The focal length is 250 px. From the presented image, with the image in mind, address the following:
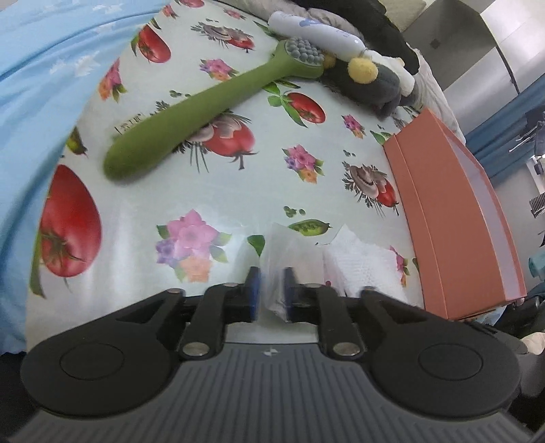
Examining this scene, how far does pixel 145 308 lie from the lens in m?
0.081

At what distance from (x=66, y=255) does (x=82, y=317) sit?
40 mm

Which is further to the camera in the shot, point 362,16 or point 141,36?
point 362,16

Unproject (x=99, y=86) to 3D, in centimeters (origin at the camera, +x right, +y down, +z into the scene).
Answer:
(-14.3, -10.6, 15.6)

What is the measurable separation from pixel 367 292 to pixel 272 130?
249 mm

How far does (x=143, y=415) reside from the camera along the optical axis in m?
0.034

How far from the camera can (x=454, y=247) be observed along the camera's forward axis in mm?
279

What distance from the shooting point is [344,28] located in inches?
20.41

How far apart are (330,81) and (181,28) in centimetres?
31.6

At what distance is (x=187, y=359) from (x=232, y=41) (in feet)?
1.523

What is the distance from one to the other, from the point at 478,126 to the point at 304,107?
2653 mm

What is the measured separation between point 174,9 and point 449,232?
58.2cm

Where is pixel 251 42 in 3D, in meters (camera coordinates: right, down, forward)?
(-0.038, -0.323, 0.401)

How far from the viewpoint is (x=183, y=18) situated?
33.2cm

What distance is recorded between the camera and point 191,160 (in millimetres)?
225

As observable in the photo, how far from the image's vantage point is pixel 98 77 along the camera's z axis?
0.656 feet

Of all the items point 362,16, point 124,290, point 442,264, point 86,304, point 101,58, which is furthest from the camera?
point 362,16

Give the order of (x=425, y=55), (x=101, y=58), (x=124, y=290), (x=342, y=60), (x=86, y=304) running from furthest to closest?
(x=425, y=55)
(x=342, y=60)
(x=101, y=58)
(x=124, y=290)
(x=86, y=304)

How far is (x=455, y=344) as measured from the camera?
51 millimetres

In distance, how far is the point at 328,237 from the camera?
0.870ft

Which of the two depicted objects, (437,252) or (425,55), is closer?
(437,252)

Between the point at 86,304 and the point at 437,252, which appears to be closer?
the point at 86,304

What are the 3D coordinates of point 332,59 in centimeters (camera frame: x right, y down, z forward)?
(11.9, -30.6, 42.7)
